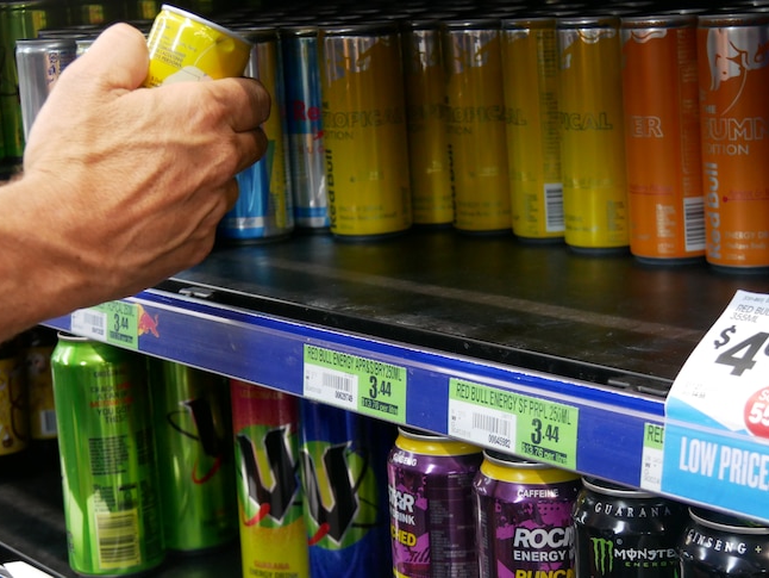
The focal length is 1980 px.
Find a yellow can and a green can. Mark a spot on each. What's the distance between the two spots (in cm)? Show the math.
Yellow can: pixel (592, 134), depth ≈ 120.3 cm
Green can: pixel (194, 457), depth ≈ 136.1 cm
Offset across the image ≈ 32.9 cm
Depth offset = 136.1 - 120.3 = 15.8 cm
Straight-line distance = √(offset across the image² + depth offset²) = √(32.9² + 15.8²) = 36.5 cm
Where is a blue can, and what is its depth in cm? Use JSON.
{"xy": [272, 168], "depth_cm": 133.4}
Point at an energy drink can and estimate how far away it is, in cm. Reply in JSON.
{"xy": [745, 140], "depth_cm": 111.7}
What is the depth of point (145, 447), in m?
1.343
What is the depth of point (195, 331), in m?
1.209
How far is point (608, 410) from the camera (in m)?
0.976
